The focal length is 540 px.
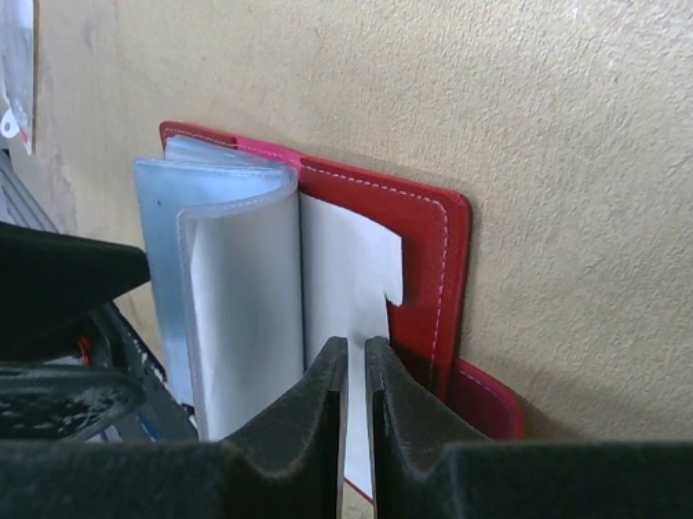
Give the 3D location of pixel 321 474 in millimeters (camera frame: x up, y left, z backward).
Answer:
(-30, 3, -73)

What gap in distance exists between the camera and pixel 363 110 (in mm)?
141

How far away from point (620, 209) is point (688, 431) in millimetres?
41

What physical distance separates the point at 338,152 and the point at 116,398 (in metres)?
0.090

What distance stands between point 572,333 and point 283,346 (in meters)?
0.085

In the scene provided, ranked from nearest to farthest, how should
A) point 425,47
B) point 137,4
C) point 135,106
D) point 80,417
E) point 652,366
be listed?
1. point 652,366
2. point 425,47
3. point 80,417
4. point 137,4
5. point 135,106

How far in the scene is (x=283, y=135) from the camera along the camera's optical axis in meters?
0.172

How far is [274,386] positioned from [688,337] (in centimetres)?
11.1

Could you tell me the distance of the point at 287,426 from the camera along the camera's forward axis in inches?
3.31

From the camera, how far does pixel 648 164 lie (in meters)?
0.089

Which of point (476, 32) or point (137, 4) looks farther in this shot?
point (137, 4)

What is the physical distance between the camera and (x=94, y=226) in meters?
0.384

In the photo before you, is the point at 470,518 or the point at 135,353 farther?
the point at 135,353

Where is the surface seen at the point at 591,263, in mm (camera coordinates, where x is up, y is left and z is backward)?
(-1, -46, -100)

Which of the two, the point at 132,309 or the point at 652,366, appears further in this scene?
the point at 132,309

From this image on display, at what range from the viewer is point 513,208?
111mm

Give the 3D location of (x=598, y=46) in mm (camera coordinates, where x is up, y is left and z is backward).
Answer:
(36, -42, -91)

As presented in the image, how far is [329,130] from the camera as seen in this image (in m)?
0.153

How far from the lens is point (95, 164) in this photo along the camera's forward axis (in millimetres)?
343

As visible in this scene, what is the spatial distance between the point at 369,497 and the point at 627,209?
127 millimetres

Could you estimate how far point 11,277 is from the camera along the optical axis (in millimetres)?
185

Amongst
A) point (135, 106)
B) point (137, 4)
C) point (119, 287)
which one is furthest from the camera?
point (135, 106)

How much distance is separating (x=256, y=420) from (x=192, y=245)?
64mm
